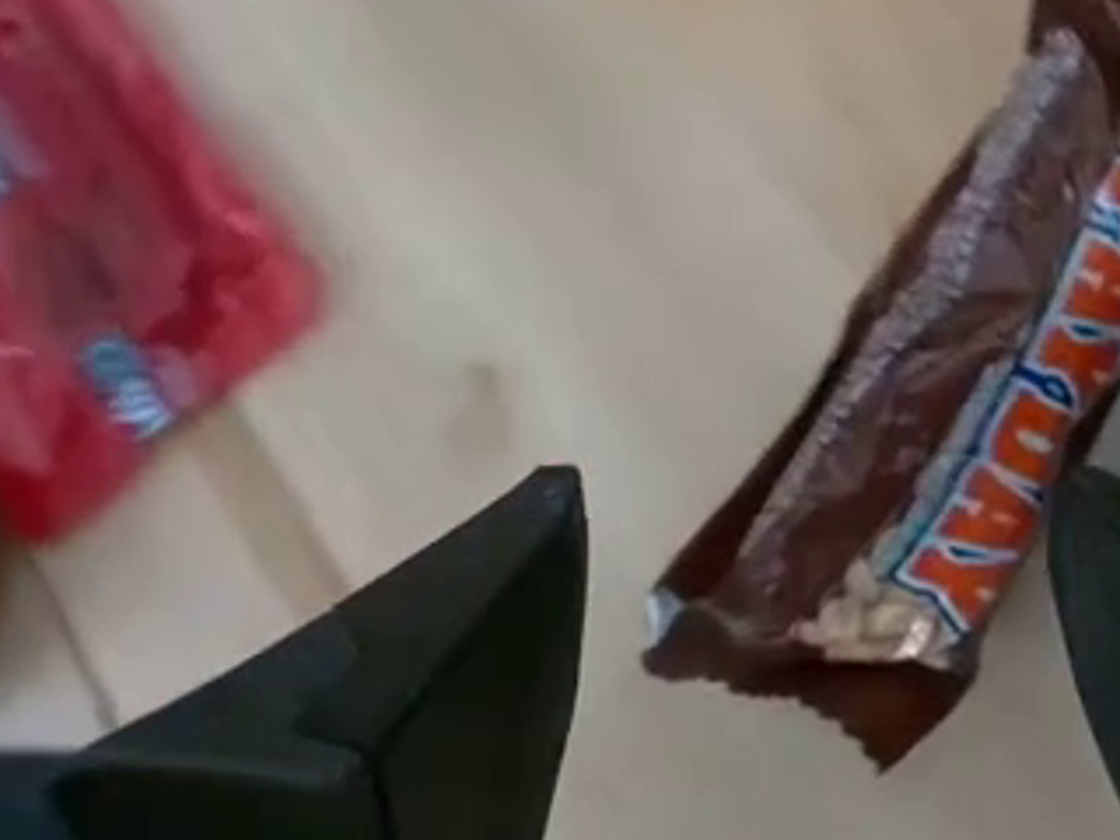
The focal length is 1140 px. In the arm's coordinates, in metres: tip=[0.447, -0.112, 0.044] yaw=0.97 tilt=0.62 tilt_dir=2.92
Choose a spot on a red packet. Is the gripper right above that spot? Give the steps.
Red packet: pixel (36, 183)
Spot straight below the gripper: (860, 522)
Error right in the image ≈ -0.133 m
Error up in the image ≈ 0.056 m
Image right, in the arm's axes = (cos(yaw), sin(yaw)) = (cos(0.97), sin(0.97)) = (0.565, 0.825)
Image up, in the arm's axes = (-sin(yaw), cos(yaw)) = (-0.825, 0.565)
Move = error right × image right + error up × image up = -0.133 × (0.565, 0.825) + 0.056 × (-0.825, 0.565) = (-0.121, -0.078) m
Target = tip + move = (0.447, -0.112) + (-0.121, -0.078) = (0.326, -0.190) m
Distance to move = √((-0.121)² + (-0.078)²) = 0.144 m
Lined up (within 0.02 m)? 0.144 ≥ 0.02, so no
